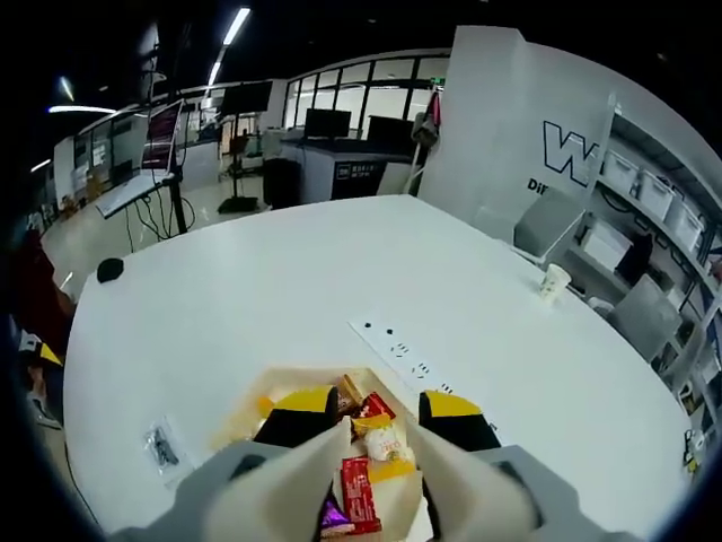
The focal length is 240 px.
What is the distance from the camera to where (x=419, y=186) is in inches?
98.68

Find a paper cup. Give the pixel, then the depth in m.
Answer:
[553, 279], 0.461 m

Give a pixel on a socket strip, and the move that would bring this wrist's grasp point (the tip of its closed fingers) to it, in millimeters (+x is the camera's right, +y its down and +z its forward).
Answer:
(395,346), offset (18, 35, 196)

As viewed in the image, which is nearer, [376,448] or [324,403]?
[324,403]

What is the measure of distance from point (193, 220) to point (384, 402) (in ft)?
8.942

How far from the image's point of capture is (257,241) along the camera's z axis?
480 mm

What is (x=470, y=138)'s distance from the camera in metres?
1.914

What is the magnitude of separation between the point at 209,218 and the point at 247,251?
2279 millimetres

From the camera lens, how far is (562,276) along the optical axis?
455mm

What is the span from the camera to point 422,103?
2.693m

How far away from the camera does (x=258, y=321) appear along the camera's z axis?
31.4 cm

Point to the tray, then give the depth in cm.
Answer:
[295, 375], 23.7 cm

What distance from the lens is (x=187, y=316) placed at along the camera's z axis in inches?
11.16

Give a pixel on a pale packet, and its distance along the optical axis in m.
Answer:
[384,443], 0.190 m

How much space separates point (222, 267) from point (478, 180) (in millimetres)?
2335

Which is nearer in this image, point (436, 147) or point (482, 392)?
point (482, 392)

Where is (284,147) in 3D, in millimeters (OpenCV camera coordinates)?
(-1024, -1538, 2278)

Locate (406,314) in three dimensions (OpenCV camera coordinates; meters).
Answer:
(0.052, 0.053, 0.380)

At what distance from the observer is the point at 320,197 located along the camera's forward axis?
6.884 ft

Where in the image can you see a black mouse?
(109, 268)

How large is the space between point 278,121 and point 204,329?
5.936m

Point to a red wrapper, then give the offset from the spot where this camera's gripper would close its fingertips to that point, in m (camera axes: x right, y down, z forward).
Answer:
[357, 486], offset (-0.027, 0.129, 0.028)

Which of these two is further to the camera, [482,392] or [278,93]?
[278,93]
